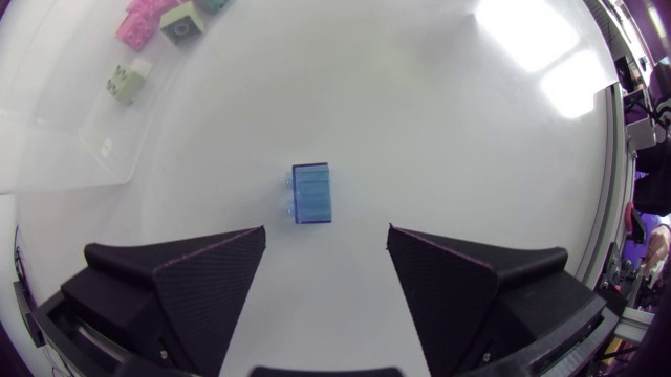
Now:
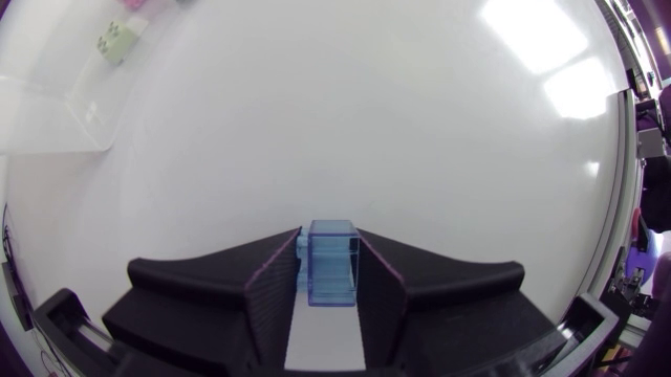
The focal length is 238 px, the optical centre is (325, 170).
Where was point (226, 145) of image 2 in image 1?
[233, 179]
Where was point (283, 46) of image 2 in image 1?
[274, 91]
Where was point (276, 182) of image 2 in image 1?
[275, 209]
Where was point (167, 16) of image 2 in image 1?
[170, 60]
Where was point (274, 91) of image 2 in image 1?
[269, 132]
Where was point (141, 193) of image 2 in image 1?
[160, 220]
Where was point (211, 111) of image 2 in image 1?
[218, 151]
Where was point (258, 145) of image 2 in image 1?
[259, 178]
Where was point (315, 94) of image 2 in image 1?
[303, 134]
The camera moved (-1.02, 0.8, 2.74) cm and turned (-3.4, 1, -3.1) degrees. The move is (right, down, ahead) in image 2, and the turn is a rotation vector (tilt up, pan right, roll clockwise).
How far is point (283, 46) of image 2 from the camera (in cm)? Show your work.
In image 1: (274, 91)
Lens distortion: too large to triangulate
Estimated depth ≈ 13.1 cm
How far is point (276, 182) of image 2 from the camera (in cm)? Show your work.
In image 1: (275, 209)
Lens distortion: small
Corrected for the turn = (275, 209) rotated by (3.4, -1, 3.1) degrees = (269, 192)
Shift in y = 192 - 182 = 10 px
Pixels from centre = 192 - 170 = 22 px
Depth = (focal length × move down - pixels from centre × move ahead) / shift = (238 × 0.8 - 22 × 2.74) / 10 = (190.4 - 60.28) / 10 = 130.12 / 10 = 13.0 cm
